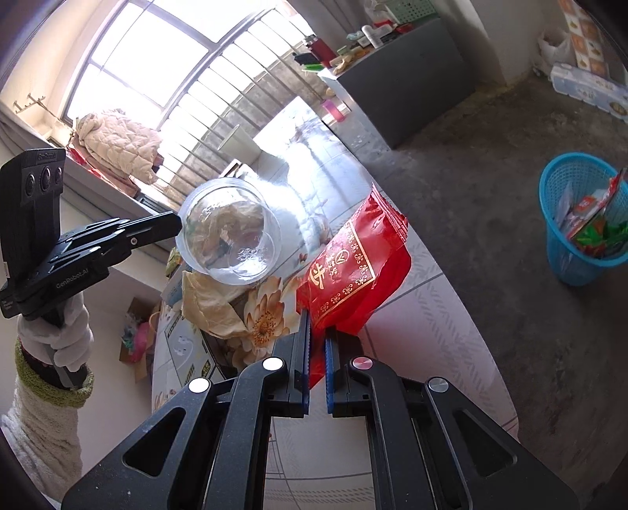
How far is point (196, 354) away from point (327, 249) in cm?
21.1

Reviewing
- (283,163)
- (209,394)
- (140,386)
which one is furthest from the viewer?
(140,386)

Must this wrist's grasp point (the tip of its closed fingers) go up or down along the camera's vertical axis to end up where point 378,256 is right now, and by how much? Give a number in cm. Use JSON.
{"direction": "up", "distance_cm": 3.7}

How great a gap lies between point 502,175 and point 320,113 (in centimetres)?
156.2

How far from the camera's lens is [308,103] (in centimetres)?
184.9

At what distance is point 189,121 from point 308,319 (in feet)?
7.813

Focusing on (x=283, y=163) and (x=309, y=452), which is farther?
(x=283, y=163)

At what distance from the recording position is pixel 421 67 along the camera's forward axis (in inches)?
25.78

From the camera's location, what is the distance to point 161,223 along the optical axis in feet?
0.483

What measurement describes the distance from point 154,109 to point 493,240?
263.5 centimetres

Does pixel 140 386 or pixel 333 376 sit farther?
pixel 140 386

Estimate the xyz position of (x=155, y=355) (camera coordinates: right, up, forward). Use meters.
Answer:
(-0.376, -0.222, 0.425)

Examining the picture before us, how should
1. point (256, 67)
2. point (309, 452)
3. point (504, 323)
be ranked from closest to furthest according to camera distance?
point (309, 452), point (504, 323), point (256, 67)

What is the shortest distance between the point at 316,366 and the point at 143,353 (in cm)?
150.0

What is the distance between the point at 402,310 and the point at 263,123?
2.260 meters

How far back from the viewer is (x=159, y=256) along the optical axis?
128.1 centimetres

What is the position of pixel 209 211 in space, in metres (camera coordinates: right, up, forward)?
(-0.081, 0.034, 0.163)

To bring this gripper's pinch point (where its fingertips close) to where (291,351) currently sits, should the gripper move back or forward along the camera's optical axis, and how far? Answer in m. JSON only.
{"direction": "back", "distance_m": 0.044}

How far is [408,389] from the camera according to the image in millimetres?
70

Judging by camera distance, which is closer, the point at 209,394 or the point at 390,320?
the point at 209,394

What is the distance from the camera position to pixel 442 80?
697 millimetres

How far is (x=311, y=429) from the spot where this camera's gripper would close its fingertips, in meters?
0.077

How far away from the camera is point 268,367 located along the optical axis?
74 mm

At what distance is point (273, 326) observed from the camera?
0.663 feet

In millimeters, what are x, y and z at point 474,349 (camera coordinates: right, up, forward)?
(75, -45, 94)

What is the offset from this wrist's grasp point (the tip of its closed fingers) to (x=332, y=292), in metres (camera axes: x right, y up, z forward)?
(0.004, 0.023, -0.033)

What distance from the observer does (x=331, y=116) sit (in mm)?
1534
